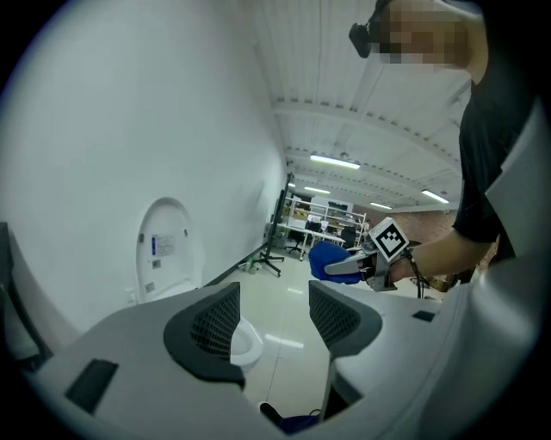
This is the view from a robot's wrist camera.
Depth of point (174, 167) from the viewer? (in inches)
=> 24
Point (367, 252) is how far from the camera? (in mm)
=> 224
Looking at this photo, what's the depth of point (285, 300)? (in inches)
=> 65
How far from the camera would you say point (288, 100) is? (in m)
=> 1.74
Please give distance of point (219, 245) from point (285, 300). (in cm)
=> 120
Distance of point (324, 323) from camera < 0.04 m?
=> No.
